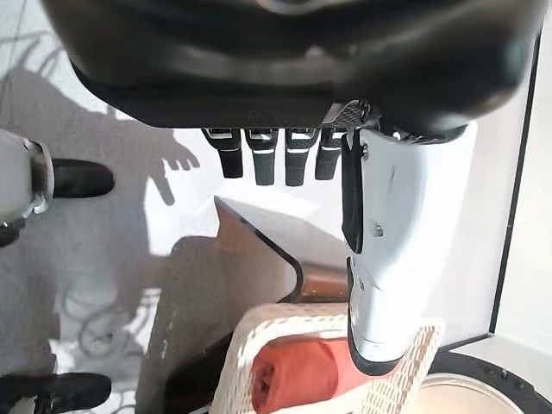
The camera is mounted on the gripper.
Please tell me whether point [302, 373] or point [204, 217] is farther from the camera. point [204, 217]
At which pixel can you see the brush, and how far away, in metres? Brush not visible.
